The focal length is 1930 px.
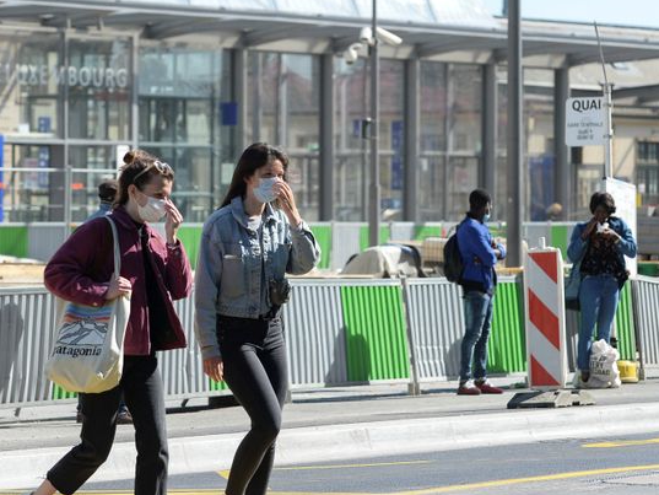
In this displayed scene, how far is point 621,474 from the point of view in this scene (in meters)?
11.8

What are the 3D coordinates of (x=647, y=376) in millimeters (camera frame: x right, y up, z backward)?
(3492, -1415, -21146)

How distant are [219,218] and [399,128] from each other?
40.8 metres

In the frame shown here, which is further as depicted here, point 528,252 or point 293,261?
point 528,252

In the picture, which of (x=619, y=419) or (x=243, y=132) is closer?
(x=619, y=419)

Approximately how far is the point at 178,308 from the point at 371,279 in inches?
106

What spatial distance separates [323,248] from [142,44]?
6907mm

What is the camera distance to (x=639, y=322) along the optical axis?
802 inches

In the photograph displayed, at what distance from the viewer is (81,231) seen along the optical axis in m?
8.64

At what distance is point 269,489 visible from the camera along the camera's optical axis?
11.5 m

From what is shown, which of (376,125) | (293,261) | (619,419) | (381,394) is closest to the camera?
(293,261)

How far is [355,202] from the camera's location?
48.3 m

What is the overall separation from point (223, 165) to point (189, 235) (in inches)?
299

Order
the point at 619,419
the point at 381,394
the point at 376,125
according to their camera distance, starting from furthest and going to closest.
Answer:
the point at 376,125
the point at 381,394
the point at 619,419

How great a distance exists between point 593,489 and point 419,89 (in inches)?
1543

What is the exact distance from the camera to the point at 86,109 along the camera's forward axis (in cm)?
4201

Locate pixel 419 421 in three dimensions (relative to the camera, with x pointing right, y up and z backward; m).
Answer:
(0.69, -1.34, -14.88)

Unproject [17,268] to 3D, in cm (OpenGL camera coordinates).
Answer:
(-401, -27, -2498)

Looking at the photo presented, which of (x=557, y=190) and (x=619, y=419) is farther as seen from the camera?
(x=557, y=190)

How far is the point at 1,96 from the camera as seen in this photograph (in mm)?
40580

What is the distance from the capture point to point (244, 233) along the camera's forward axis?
896cm

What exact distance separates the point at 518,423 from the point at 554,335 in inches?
55.1

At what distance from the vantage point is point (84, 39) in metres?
42.0
